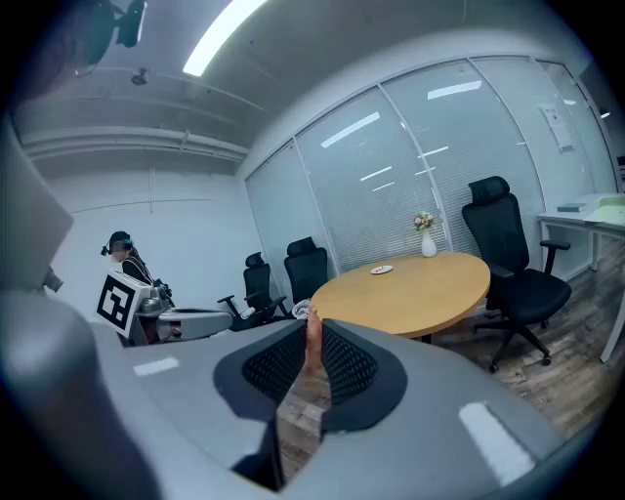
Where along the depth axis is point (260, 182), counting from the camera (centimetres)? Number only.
195.2
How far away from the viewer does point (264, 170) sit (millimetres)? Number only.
1876
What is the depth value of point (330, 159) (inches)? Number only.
54.1
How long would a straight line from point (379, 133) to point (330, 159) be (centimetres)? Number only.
53.5
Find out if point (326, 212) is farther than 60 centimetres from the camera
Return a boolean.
True
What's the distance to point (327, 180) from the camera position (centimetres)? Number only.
143.6
